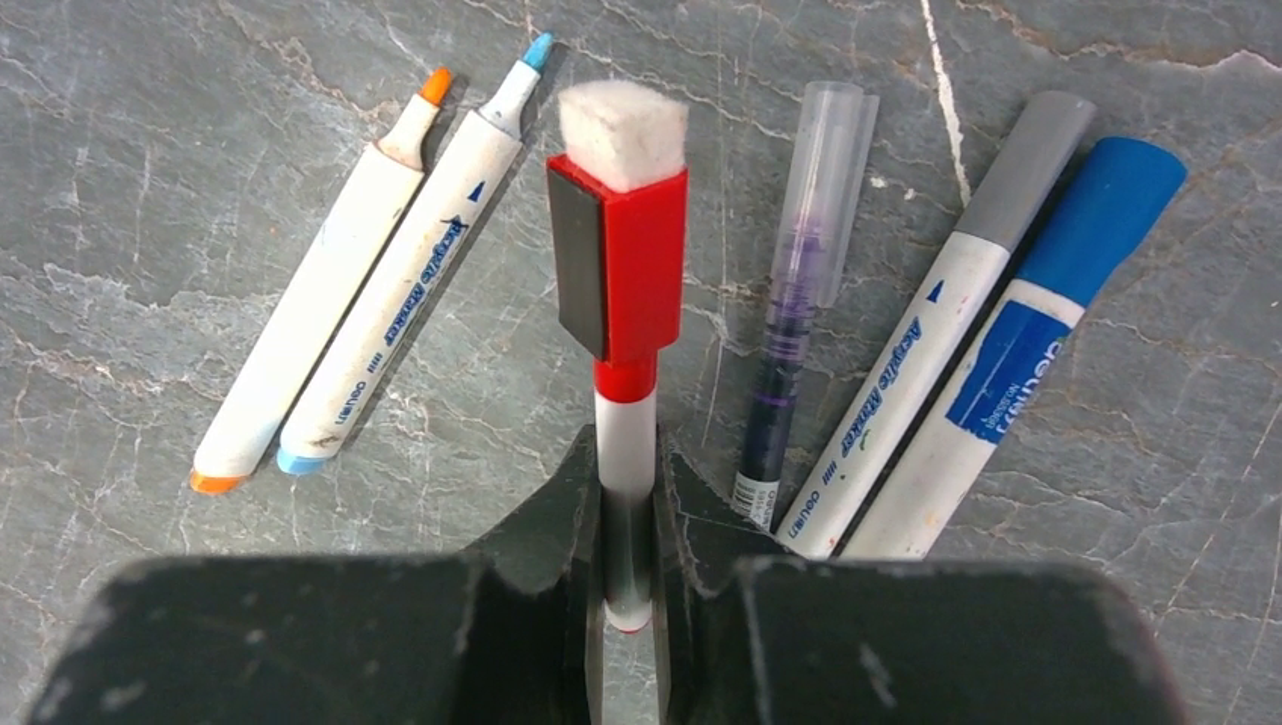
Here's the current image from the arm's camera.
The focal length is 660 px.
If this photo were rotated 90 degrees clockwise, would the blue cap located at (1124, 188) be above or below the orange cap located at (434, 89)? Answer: below
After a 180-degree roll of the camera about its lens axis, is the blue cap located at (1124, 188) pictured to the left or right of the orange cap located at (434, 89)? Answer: left
